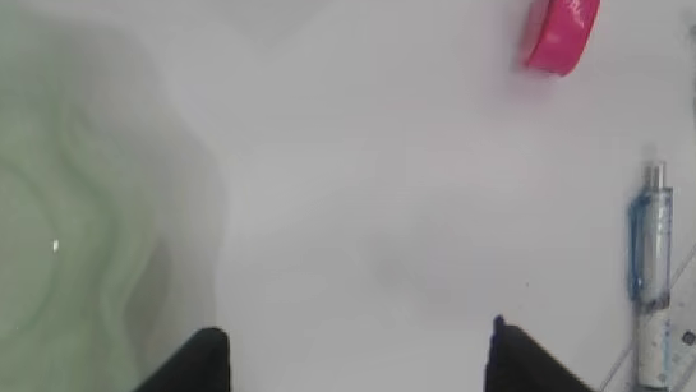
Suppose someone nudged the sharpener closer to the gripper. In the camera's view, would it shift right or left? Left
If I tell the robot to shift its gripper rightward in the camera frame, will that help it reach the sharpener? Yes
